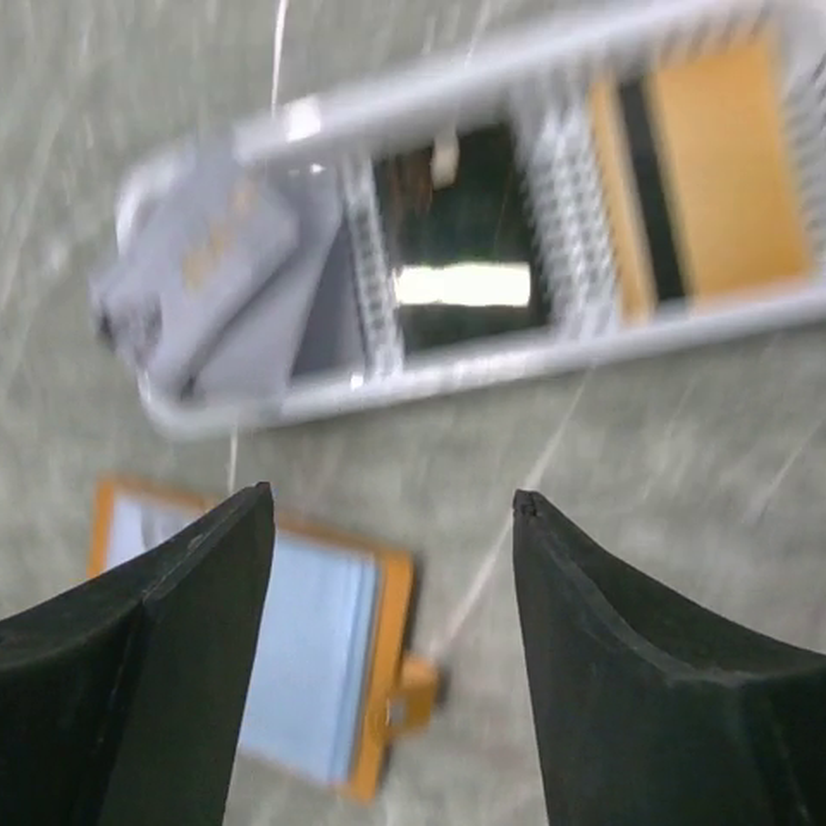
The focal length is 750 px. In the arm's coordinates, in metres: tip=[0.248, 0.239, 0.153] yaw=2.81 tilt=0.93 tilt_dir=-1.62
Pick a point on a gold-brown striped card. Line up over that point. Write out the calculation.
Gold-brown striped card: pixel (699, 176)
Going straight down, the gripper lands at: (540, 460)
Error right in the image ≈ 0.058 m
Error up in the image ≈ 0.097 m
Image right, in the arm's axes = (cos(yaw), sin(yaw)) = (cos(2.81), sin(2.81)) = (-0.946, 0.326)
Image up, in the arm's axes = (-sin(yaw), cos(yaw)) = (-0.326, -0.946)
Move = error right × image right + error up × image up = 0.058 × (-0.946, 0.326) + 0.097 × (-0.326, -0.946) = (-0.086, -0.073) m
Goal = tip + move = (0.248, 0.239) + (-0.086, -0.073) = (0.162, 0.166) m
Length of the move = √((-0.086)² + (-0.073)²) = 0.113 m
Lined up before moving (within 0.02 m)? 0.113 ≥ 0.02, so no
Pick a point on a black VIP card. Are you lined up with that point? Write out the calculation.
Black VIP card: pixel (460, 240)
Going straight down, the gripper lands at: (540, 460)
Error right in the image ≈ -0.027 m
Error up in the image ≈ 0.084 m
Image right, in the arm's axes = (cos(yaw), sin(yaw)) = (cos(2.81), sin(2.81)) = (-0.946, 0.326)
Image up, in the arm's axes = (-sin(yaw), cos(yaw)) = (-0.326, -0.946)
Move = error right × image right + error up × image up = -0.027 × (-0.946, 0.326) + 0.084 × (-0.326, -0.946) = (-0.002, -0.088) m
Goal = tip + move = (0.248, 0.239) + (-0.002, -0.088) = (0.246, 0.151) m
Length of the move = √((-0.002)² + (-0.088)²) = 0.088 m
Lined up (within 0.02 m)? 0.088 ≥ 0.02, so no
